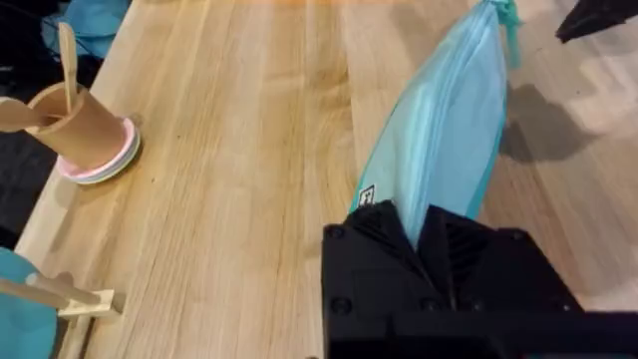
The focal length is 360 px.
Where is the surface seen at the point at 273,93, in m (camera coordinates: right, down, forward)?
(-0.044, -0.094, 0.379)

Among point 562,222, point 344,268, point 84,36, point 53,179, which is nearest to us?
point 344,268

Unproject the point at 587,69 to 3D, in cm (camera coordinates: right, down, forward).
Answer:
(24.0, -10.0, 32.0)

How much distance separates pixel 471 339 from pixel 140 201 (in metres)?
0.315

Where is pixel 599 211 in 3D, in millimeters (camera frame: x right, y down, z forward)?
(196, 20, 250)

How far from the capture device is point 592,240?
0.241 m

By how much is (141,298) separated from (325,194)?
0.538 feet

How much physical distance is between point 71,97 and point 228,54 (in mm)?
178

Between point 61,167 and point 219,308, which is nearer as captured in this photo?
point 219,308

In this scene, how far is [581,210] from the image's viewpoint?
25.3 cm

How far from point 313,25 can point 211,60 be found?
0.127 metres

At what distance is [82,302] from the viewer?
26.3 cm

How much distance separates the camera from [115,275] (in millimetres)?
295

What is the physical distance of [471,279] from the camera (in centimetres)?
11.3

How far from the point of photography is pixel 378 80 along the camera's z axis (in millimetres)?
360

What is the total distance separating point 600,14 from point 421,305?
0.177m

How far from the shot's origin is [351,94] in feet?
1.171

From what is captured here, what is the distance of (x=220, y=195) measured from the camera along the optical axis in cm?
31.8

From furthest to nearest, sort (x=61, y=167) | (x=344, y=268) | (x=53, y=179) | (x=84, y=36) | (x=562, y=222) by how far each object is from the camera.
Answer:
(x=84, y=36), (x=53, y=179), (x=61, y=167), (x=562, y=222), (x=344, y=268)

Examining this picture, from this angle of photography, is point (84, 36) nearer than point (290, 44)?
No

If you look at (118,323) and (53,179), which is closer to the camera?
(118,323)

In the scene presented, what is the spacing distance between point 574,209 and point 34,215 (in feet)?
1.509

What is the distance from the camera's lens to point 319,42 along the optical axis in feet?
1.348
